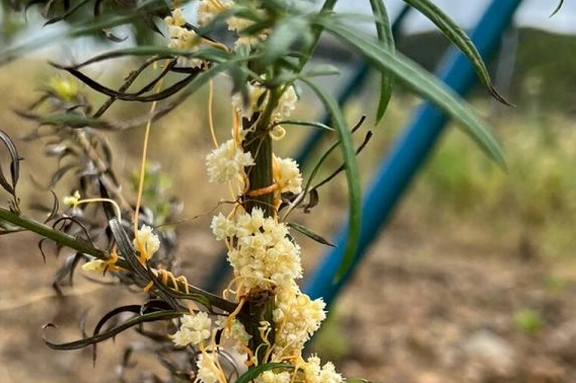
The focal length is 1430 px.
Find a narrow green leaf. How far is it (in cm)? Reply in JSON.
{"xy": [349, 170], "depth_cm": 29.6}
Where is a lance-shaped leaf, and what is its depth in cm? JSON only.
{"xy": [418, 83], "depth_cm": 28.1}
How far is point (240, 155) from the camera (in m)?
0.366
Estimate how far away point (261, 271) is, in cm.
37.1
